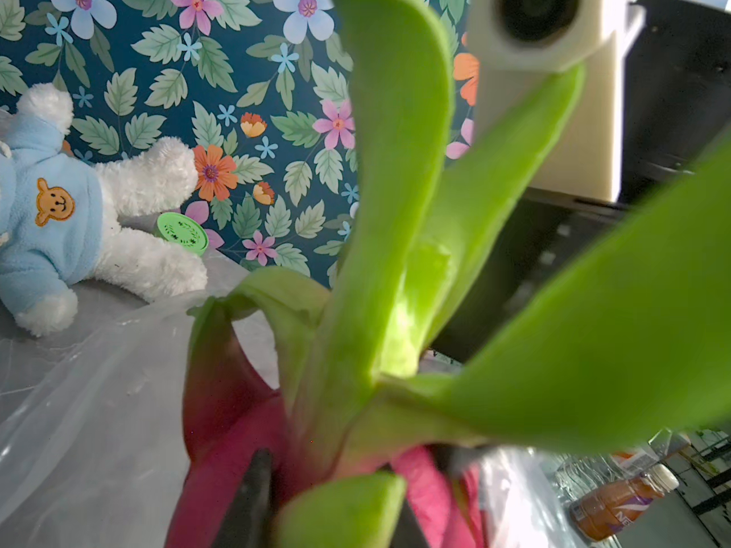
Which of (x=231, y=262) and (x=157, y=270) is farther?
(x=231, y=262)

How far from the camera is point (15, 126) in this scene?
0.31m

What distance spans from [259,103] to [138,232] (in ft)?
0.85

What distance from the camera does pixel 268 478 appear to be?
8.3 centimetres

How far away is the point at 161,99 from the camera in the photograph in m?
0.52

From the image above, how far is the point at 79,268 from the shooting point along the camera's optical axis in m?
0.34

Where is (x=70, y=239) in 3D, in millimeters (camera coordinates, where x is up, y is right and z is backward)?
(29, -271, -320)

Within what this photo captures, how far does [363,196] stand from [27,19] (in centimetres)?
67.3

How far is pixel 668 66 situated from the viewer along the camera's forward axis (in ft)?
0.51

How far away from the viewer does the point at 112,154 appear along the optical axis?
55.1 centimetres

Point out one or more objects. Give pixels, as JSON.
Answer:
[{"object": "dragon fruit", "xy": [209, 473]}]

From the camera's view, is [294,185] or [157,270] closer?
[157,270]

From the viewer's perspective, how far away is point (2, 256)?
0.933 ft

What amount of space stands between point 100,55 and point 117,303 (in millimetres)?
351

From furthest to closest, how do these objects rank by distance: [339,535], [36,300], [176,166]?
[176,166], [36,300], [339,535]

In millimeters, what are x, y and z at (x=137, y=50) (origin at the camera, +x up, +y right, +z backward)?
(294, -320, -487)

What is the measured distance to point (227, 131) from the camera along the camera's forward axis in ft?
1.81

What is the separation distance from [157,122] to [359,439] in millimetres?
608
